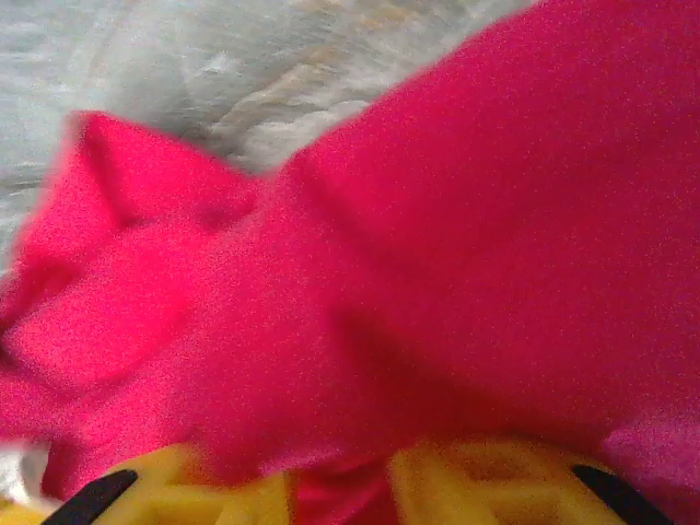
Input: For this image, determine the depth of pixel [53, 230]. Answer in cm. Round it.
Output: Approximately 13 centimetres
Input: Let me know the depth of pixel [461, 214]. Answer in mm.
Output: Approximately 73 millimetres
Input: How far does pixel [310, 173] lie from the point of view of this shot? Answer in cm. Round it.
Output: Approximately 9 centimetres
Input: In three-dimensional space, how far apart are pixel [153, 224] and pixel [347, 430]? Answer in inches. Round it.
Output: Approximately 3 inches
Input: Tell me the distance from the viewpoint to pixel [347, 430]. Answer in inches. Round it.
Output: Approximately 3 inches
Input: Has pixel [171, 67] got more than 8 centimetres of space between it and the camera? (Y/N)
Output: Y
